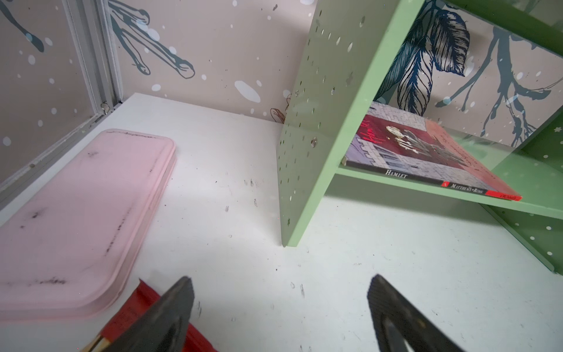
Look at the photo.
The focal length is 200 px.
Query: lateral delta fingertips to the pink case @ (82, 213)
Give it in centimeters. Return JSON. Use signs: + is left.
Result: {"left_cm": 17.0}
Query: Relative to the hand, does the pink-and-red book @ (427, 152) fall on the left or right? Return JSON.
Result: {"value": "right"}
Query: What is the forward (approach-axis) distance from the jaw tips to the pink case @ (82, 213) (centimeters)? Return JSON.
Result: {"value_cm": 7.4}
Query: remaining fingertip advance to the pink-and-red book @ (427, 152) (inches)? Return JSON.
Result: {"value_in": 5.2}
